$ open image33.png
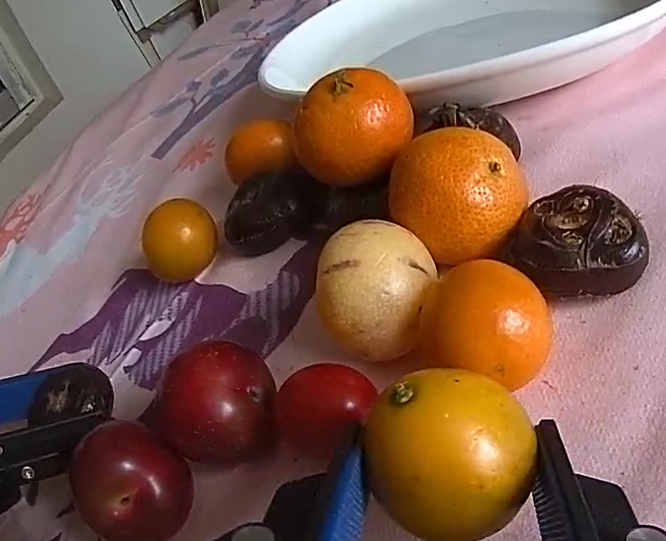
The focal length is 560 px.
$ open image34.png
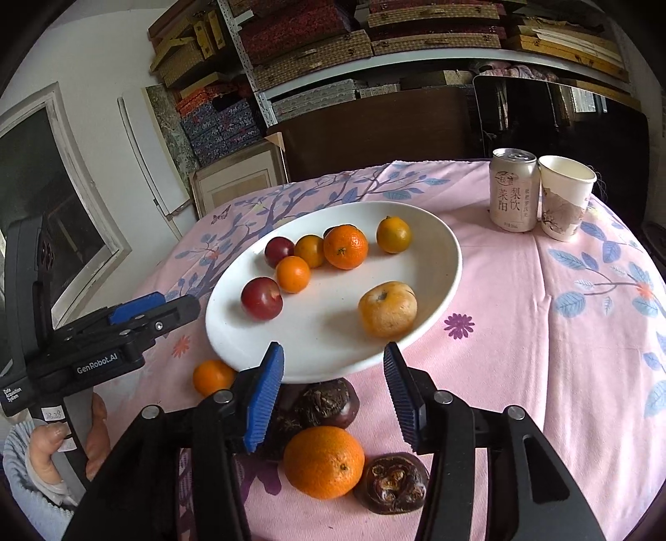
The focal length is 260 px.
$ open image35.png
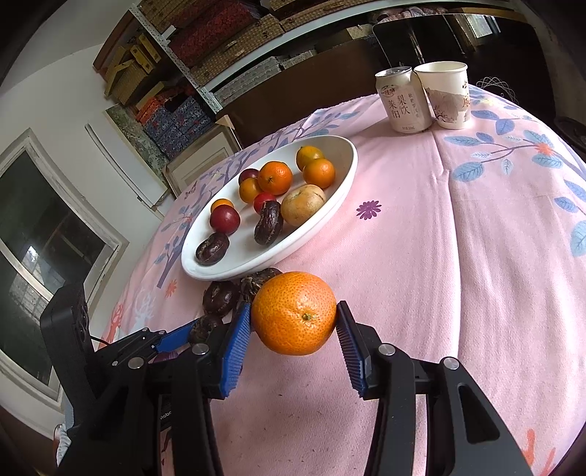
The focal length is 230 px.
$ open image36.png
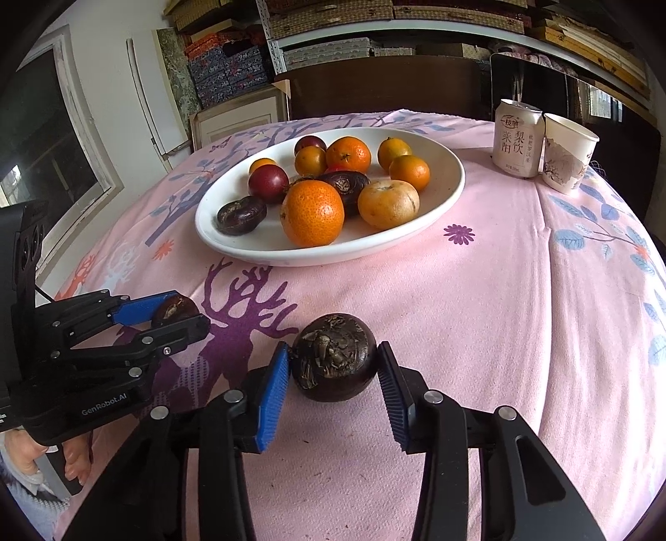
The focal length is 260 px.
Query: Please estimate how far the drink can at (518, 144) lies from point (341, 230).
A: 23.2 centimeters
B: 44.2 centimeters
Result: A: 23.2 centimeters
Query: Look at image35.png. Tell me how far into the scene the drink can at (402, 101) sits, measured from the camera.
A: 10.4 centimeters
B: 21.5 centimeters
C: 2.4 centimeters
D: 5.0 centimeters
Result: B: 21.5 centimeters
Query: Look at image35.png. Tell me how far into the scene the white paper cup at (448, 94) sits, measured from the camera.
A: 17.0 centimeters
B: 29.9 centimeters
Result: A: 17.0 centimeters
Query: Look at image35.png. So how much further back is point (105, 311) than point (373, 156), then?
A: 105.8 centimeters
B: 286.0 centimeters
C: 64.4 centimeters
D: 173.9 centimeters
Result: C: 64.4 centimeters
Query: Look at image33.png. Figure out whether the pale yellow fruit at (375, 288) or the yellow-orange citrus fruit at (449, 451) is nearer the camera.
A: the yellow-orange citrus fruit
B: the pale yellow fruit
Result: A: the yellow-orange citrus fruit
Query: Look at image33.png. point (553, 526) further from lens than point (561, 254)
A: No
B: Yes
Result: A: No
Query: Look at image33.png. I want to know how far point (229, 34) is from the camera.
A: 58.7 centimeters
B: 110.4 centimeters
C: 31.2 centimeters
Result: A: 58.7 centimeters
